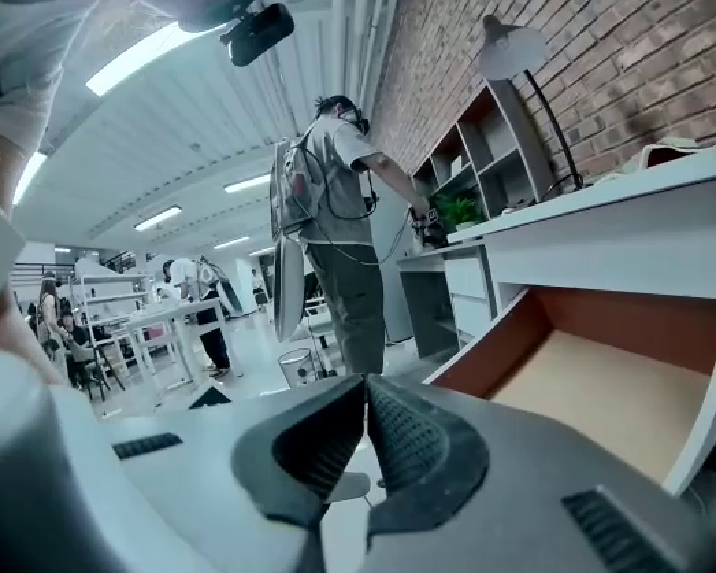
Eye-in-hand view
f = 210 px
Please report the distance between the lens and the spot at pixel column 504, row 113.
1: 0.94 m
2: 0.47 m
3: 1.90 m
2

what's the real distance the spot at pixel column 389, row 355 to the spot at pixel column 504, row 113
1: 1.59 m
2: 0.77 m
1

For the spot at pixel column 262, row 176 and the spot at pixel column 457, row 169, how much farther from the camera is the first?
1: 0.54 m
2: 0.28 m
3: 1.03 m
4: 1.97 m
4

